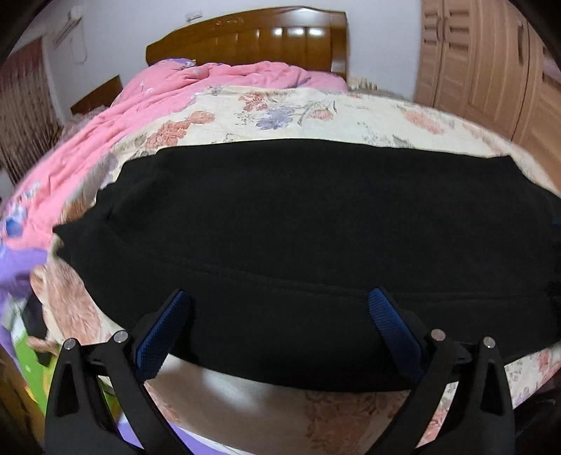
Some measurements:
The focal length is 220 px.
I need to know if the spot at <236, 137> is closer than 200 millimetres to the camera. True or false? false
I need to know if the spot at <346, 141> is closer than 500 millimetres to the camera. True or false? true
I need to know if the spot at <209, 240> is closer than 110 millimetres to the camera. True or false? false
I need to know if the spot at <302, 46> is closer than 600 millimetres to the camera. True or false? false
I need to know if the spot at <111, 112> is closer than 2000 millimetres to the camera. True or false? true
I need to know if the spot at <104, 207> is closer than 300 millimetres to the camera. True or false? true
